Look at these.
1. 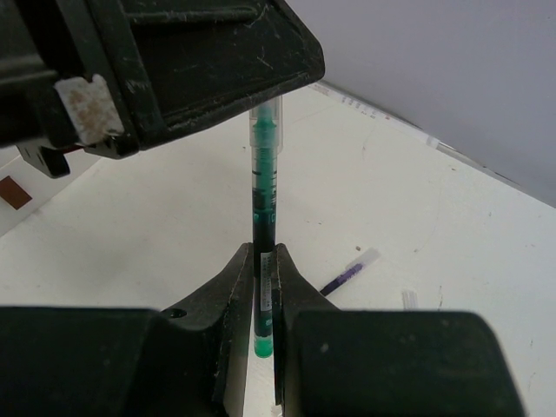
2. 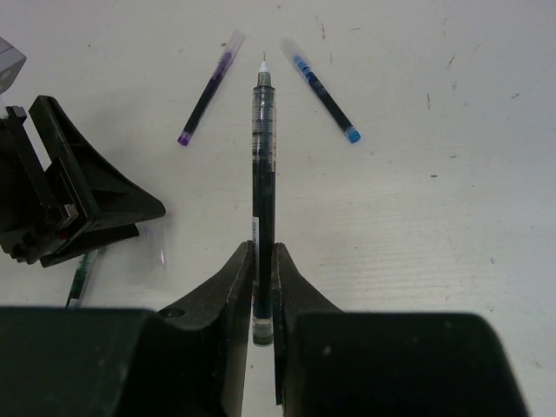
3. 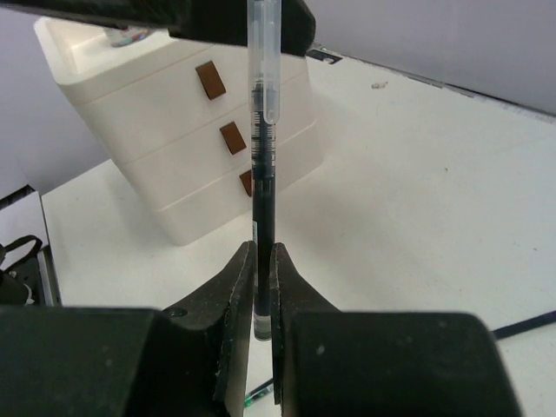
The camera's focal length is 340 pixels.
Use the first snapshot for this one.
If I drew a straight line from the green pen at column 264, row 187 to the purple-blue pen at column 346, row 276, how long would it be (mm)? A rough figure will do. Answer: around 284 millimetres
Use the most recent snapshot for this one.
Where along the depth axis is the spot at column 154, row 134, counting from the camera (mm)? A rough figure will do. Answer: around 376 millimetres
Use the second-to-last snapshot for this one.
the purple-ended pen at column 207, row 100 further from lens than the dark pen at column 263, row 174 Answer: yes
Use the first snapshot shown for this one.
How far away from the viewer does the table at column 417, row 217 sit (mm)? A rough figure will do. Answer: around 446 millimetres
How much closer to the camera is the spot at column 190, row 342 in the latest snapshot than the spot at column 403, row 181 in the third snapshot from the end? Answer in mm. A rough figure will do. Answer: 426 millimetres
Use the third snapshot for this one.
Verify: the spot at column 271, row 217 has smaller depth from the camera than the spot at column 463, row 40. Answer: yes
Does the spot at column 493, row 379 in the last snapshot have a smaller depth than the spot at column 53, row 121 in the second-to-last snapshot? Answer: yes
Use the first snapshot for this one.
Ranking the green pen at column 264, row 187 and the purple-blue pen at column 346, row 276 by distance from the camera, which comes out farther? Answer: the purple-blue pen
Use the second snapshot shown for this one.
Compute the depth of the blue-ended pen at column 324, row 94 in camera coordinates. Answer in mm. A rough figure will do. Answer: around 310 millimetres
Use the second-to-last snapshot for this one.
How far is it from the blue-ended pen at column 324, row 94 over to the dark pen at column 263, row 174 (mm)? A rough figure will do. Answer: around 203 millimetres
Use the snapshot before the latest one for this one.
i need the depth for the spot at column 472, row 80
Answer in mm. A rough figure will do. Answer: around 280 millimetres
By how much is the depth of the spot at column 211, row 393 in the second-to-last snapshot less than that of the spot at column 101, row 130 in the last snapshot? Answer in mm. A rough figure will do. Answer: 281 millimetres
